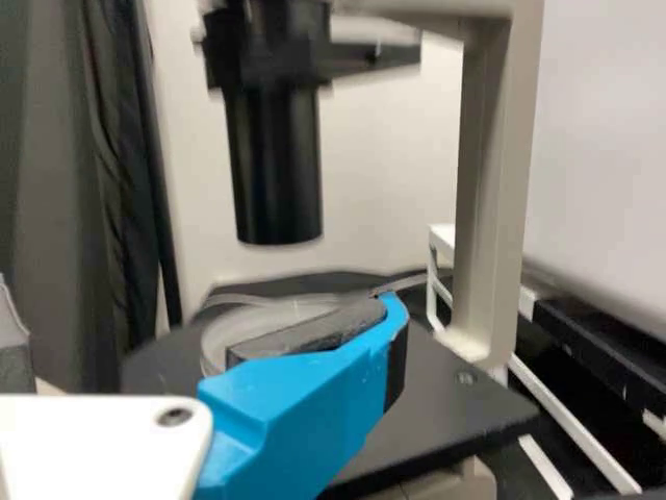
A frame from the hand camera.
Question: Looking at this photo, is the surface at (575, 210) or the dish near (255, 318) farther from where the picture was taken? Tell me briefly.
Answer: Farther: the surface at (575, 210)

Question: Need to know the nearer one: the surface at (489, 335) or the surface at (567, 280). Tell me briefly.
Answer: Going with the surface at (489, 335).

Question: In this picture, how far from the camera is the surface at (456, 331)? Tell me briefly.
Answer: The surface at (456, 331) sits about 11.7 inches away.

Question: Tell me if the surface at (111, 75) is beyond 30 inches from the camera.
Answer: Yes.

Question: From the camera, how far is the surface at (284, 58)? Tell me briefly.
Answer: Around 7.2 inches.

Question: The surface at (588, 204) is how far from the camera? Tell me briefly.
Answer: About 13.3 inches from the camera.

